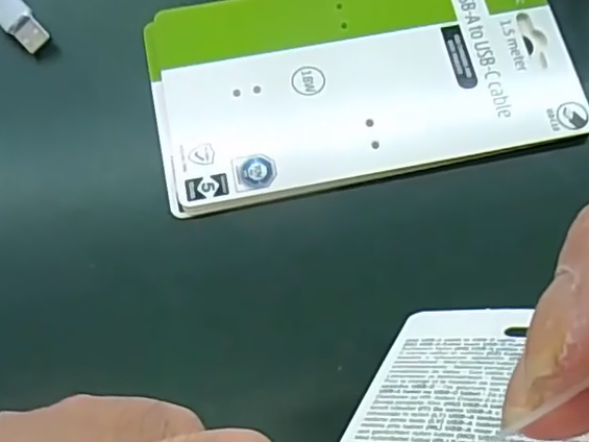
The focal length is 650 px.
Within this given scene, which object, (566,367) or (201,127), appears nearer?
(566,367)

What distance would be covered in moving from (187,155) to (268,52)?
0.06m

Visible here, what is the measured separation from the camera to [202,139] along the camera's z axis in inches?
10.82

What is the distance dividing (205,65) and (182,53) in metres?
0.01

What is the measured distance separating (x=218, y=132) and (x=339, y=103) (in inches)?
2.09

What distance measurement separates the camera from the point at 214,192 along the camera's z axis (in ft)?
0.88

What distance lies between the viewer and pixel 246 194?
26.7 cm

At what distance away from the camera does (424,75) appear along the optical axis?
11.06 inches

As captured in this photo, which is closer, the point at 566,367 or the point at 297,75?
the point at 566,367

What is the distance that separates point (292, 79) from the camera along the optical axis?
284 mm

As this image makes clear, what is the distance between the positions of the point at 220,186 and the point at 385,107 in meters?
0.08

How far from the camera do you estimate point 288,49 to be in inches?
11.38

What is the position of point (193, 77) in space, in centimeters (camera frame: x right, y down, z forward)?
(-4.3, -6.2, 28.5)

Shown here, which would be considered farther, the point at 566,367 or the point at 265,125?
the point at 265,125

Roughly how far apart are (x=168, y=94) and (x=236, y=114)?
0.03 m

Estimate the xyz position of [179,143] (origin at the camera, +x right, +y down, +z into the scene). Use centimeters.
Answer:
(-4.8, -3.2, 27.5)

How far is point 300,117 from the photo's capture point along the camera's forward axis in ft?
0.91

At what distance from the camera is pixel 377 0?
298 mm

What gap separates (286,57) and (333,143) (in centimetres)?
4.6

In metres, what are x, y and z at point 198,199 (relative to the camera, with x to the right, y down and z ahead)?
(-0.039, -0.009, 0.266)

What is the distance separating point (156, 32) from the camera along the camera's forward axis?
0.29 meters
